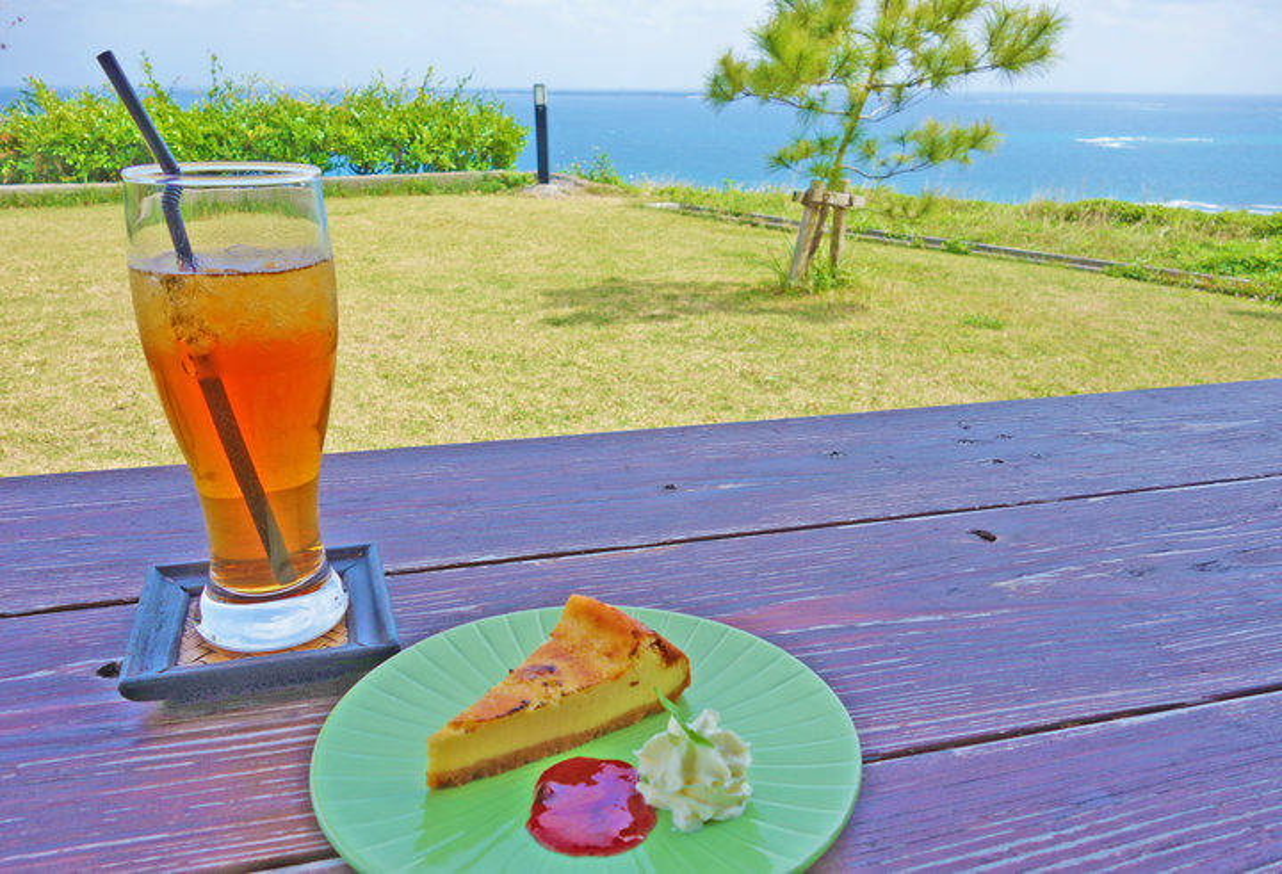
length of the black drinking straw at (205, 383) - 8 inches
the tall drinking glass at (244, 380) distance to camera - 18 inches
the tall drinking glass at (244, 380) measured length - 7 inches
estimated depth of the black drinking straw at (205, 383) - 18 inches
